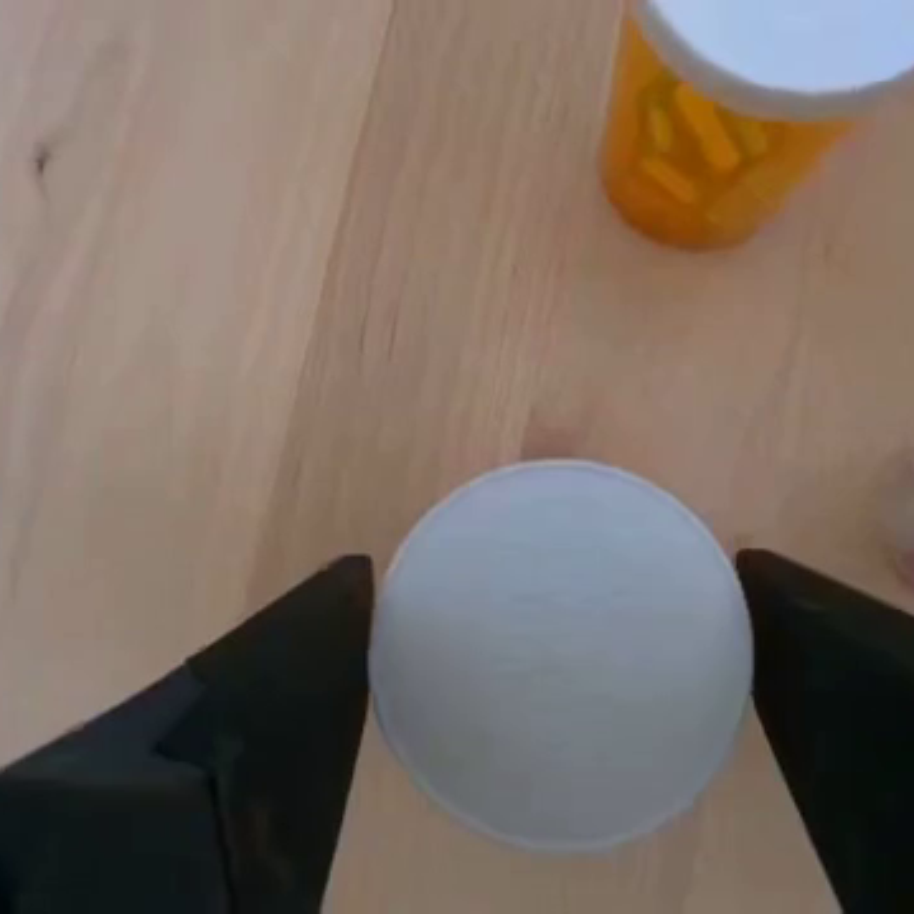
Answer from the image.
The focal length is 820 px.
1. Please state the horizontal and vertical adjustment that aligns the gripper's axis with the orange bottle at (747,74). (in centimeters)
2.2 to the right and 6.5 up
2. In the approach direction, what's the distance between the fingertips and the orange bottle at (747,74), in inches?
0.6
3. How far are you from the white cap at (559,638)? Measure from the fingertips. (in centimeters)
1.8
